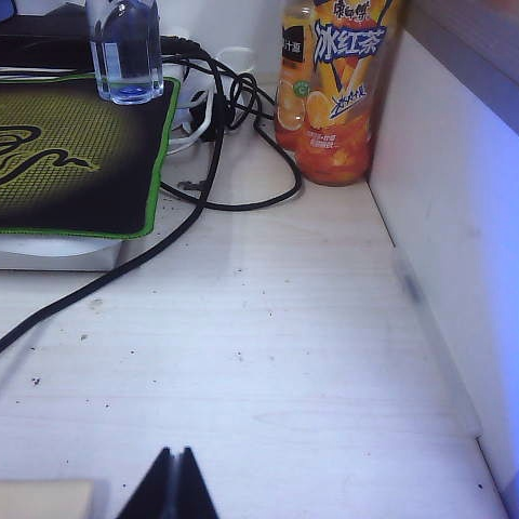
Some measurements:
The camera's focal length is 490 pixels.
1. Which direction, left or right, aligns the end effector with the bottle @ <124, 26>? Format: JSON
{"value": "left"}
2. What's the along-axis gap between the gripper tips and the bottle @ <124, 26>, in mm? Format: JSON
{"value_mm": 348}
